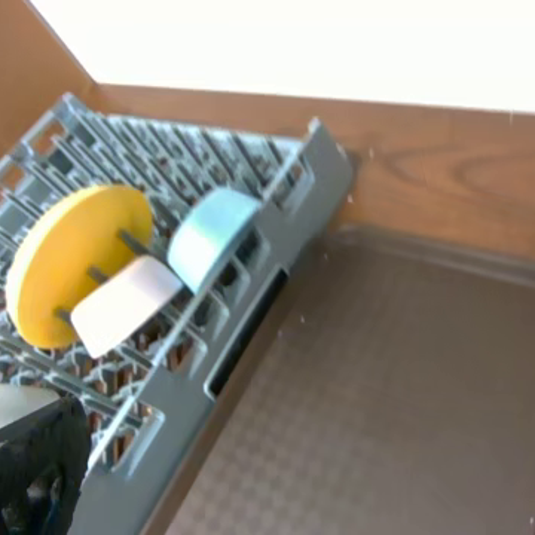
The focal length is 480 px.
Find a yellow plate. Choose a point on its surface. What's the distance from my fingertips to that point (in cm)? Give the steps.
Where the fingertips would meet: at (318, 442), depth ≈ 9.5 cm
Yellow plate: at (72, 242), depth ≈ 44.7 cm
Forward = object depth − fingertip depth = 44.7 − 9.5 = 35.2 cm
Right of the fingertips ≈ -23.0 cm
Down from the fingertips ≈ -5.6 cm
Total distance = √(forward² + right² + down²) = √(35.2² + (-23.0)² + (-5.6)²) = 42.4 cm
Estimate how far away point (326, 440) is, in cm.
42.1
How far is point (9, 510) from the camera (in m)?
0.077
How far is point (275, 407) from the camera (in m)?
0.454
